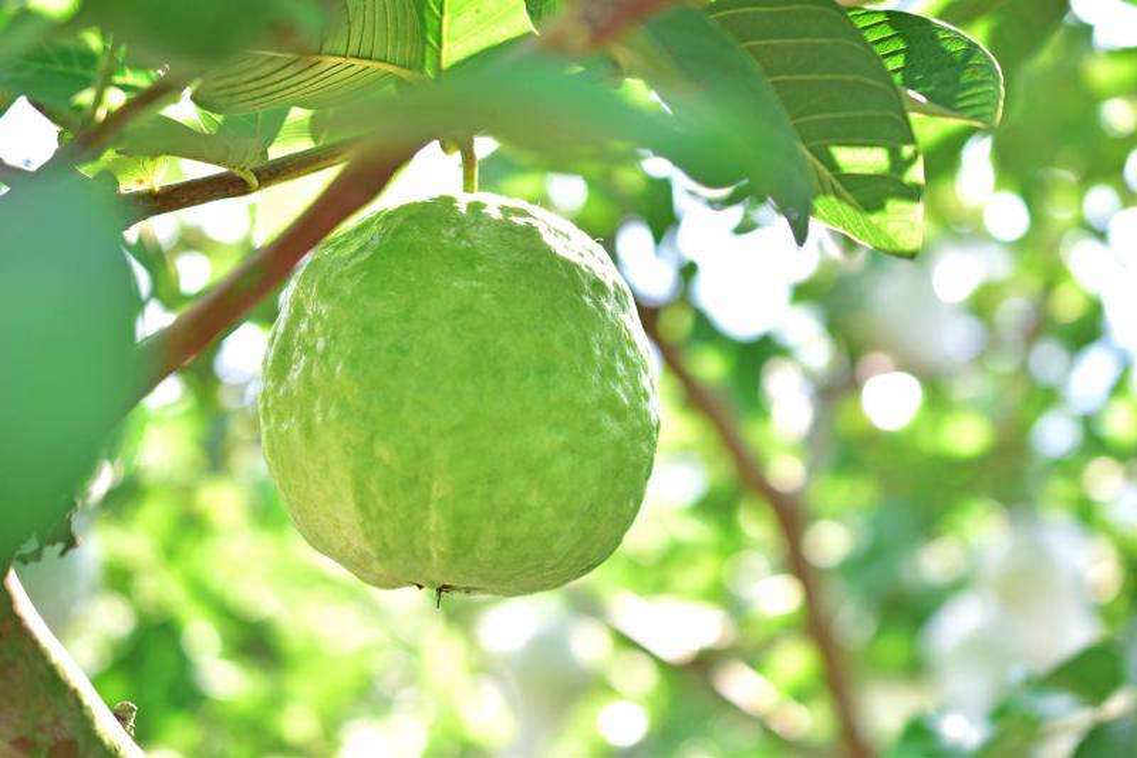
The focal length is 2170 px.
Distance of the guava fruit at 459,398 from the lens? Use mm. No need to be exact. Digits only. -> 469
How wide do my fingers need to spread to hold the guava fruit at 459,398? Use mm. No need to be exact. Digits only. -> 92
From this photo, how wide is the brown branch at 265,268? Use mm. No need to be exact. Digits only. -> 8
How long would a straight line from the brown branch at 265,268 to the guava fruit at 459,398 be? Use mm. No need to be exact. Digits only. -> 61
